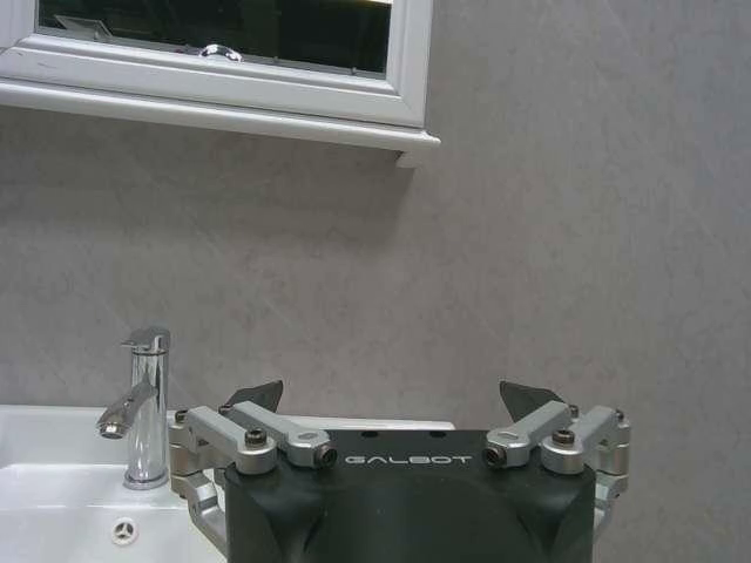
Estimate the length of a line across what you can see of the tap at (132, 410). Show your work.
Physical size: about 19.3 cm
Opposite edges: (132, 488), (133, 332)
Size in the image = sqrt((133 - 132)^2 + (488 - 332)^2) = 156 px
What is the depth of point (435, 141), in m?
0.540
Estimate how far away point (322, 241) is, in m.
0.645
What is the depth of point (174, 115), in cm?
50.7
